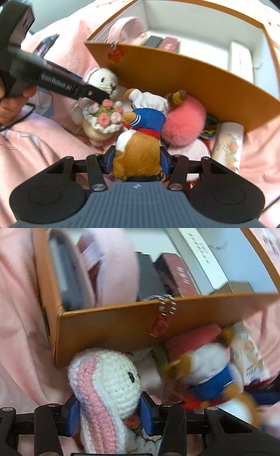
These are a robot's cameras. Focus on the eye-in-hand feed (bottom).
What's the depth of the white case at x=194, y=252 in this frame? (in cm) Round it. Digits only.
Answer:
32
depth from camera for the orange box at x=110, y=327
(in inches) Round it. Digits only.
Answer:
6
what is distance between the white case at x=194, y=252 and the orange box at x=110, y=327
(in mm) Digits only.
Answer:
248
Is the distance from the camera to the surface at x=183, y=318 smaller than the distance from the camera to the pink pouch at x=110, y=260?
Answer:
no
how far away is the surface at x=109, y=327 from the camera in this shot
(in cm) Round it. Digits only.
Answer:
14
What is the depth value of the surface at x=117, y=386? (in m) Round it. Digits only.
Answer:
0.13
